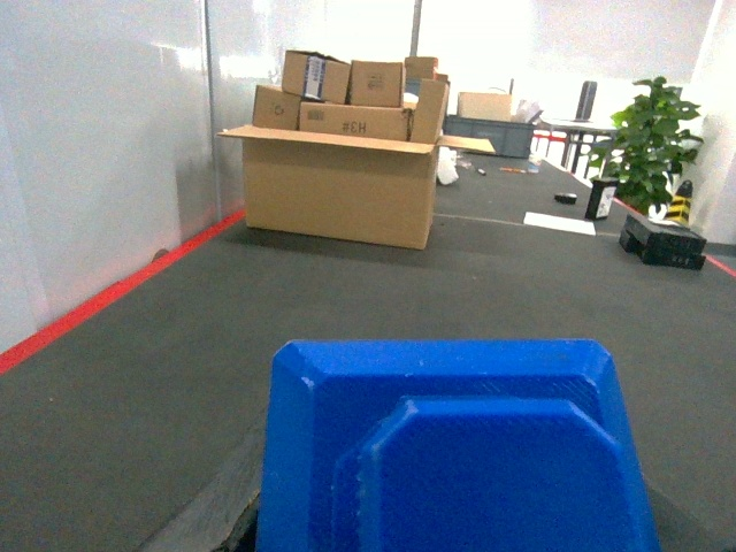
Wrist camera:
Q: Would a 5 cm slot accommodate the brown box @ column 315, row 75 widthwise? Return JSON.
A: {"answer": false}
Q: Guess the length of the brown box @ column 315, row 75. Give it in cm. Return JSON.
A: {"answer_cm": 14.9}
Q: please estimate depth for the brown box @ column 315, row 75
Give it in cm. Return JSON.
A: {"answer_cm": 106.2}
